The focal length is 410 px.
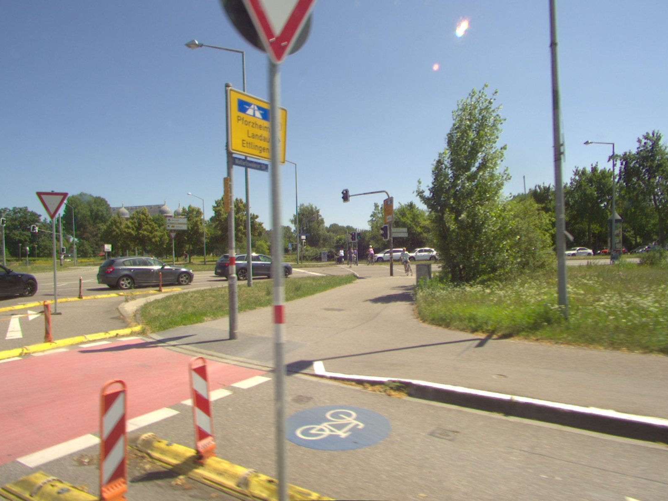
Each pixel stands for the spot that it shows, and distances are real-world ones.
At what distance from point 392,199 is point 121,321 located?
17857 mm

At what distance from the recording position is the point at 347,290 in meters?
16.2

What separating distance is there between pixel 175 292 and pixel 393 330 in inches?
366

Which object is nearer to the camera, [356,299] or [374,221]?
[356,299]

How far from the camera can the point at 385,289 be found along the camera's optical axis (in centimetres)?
1591

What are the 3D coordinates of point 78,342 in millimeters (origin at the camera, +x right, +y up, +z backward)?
(-4526, -1582, -7303)

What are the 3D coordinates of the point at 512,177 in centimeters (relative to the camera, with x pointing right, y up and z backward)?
(534, 210, -1220)

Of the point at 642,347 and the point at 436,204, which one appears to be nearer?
the point at 642,347

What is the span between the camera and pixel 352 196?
31989 mm

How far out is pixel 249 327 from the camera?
8.68m

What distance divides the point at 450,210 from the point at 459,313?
5843mm

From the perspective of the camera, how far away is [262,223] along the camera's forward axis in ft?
206

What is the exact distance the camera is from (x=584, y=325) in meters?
6.53

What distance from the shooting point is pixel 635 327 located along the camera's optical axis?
615cm

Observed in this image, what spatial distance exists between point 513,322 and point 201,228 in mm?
63579

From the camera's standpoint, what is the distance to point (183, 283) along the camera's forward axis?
1995cm

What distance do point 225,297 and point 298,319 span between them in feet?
12.1

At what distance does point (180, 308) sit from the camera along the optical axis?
11167mm

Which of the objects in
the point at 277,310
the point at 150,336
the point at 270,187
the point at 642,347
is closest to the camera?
the point at 270,187

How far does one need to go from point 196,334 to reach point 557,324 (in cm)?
653

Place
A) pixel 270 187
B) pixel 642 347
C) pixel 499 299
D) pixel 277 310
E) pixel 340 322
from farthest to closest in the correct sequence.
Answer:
pixel 277 310
pixel 499 299
pixel 340 322
pixel 642 347
pixel 270 187

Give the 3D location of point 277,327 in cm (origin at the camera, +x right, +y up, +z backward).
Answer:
(-118, -154, -851)
